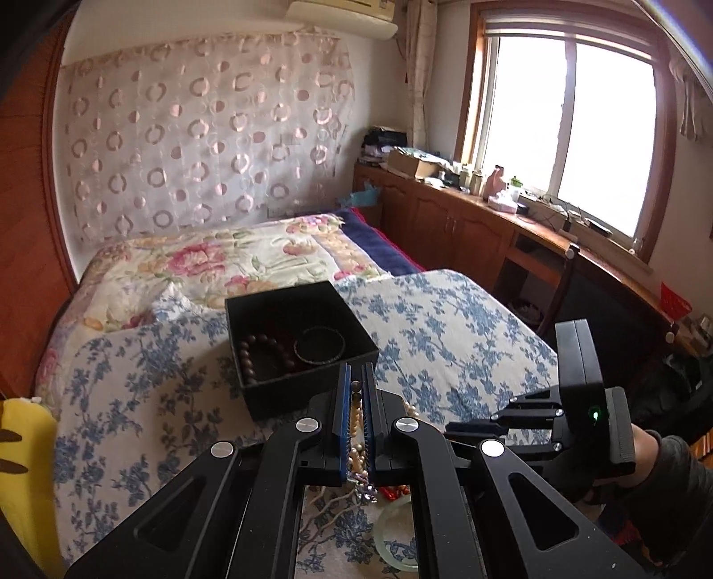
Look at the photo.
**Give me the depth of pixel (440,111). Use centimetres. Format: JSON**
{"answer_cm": 171.3}

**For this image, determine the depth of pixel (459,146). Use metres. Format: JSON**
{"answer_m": 1.706}

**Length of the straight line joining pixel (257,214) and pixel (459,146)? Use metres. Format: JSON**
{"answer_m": 1.650}

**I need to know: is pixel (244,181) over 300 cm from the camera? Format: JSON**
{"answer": false}

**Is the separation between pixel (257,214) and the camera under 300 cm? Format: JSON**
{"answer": true}

